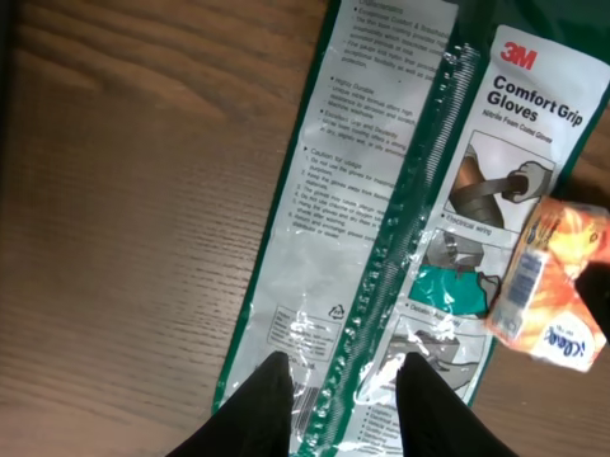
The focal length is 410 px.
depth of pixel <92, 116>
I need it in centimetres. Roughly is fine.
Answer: Approximately 21 cm
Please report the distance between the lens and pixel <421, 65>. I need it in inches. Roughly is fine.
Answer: Approximately 7 in
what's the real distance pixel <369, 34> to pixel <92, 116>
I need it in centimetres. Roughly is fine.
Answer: Approximately 14 cm
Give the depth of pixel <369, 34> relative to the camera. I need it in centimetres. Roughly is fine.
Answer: Approximately 18 cm
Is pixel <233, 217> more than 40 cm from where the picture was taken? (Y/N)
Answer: N
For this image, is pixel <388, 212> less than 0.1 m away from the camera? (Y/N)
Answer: N
